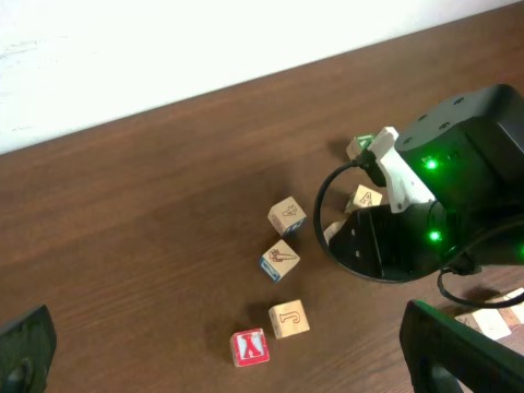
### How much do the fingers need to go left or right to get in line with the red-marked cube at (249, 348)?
Right: 1.9 centimetres.

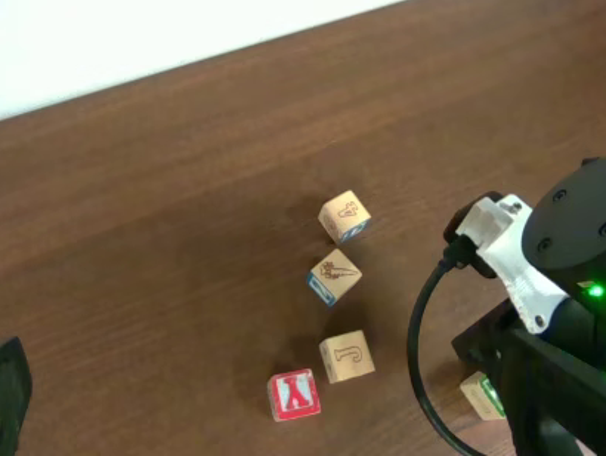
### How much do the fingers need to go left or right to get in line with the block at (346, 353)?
Right: 5.9 centimetres.

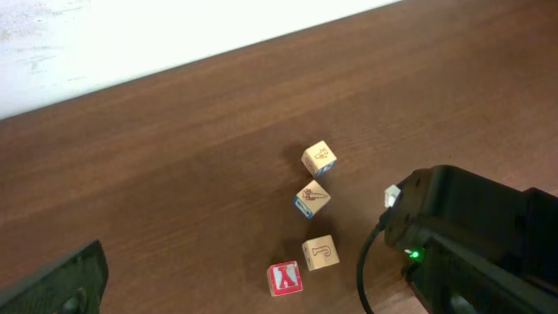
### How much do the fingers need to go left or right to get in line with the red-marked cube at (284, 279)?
Right: 1.9 centimetres.

